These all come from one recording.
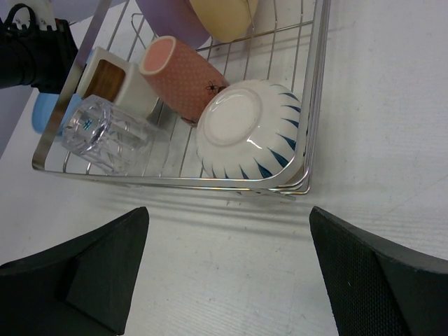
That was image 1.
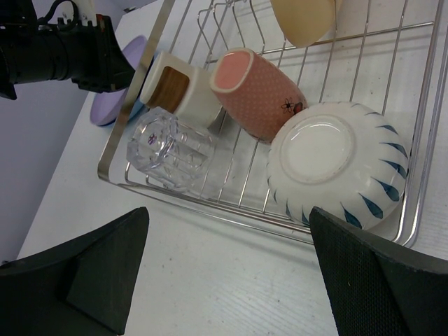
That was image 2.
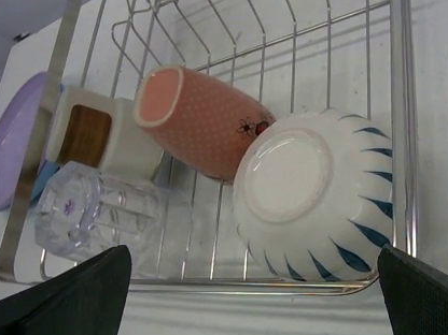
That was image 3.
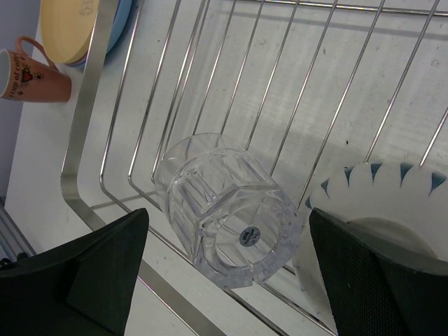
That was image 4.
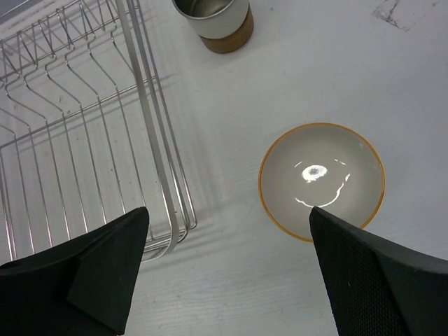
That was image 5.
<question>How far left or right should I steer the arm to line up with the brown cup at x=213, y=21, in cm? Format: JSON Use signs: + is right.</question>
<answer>{"right_cm": -1.5}</answer>
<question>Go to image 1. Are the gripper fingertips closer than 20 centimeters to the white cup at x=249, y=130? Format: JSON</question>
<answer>{"estimate": true}</answer>
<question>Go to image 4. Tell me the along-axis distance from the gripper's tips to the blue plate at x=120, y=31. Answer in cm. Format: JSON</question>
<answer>{"estimate_cm": 28.7}</answer>
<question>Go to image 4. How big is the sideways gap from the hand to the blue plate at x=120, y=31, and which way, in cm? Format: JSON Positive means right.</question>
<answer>{"right_cm": -14.1}</answer>
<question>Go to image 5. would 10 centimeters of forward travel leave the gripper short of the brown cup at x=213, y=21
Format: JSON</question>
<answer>{"estimate": true}</answer>
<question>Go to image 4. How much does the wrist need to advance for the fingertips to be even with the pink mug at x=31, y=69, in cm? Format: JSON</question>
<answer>{"estimate_cm": 28.3}</answer>
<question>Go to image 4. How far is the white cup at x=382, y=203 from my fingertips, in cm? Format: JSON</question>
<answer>{"estimate_cm": 7.8}</answer>
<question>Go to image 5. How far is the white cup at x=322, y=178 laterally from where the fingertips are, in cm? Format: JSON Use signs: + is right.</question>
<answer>{"right_cm": 10.4}</answer>
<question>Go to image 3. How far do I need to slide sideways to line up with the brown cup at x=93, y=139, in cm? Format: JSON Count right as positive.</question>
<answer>{"right_cm": -12.4}</answer>
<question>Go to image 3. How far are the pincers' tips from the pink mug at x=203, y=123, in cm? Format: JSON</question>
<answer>{"estimate_cm": 13.0}</answer>
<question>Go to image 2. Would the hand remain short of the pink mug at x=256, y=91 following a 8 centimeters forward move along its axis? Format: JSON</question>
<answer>{"estimate": true}</answer>
